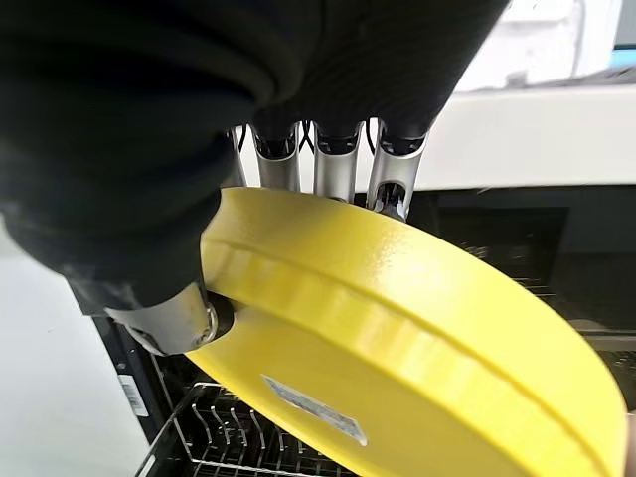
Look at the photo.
Estimate depth: point (236, 303). Measure in inches. Just the number.
=> 3.7
Estimate depth: point (306, 282). Measure in inches. Just the number.
=> 3.3
Estimate depth: point (227, 102). Measure in inches. Just the number.
=> 1.9
Estimate depth: point (218, 311). Measure in inches. Just the number.
=> 3.7
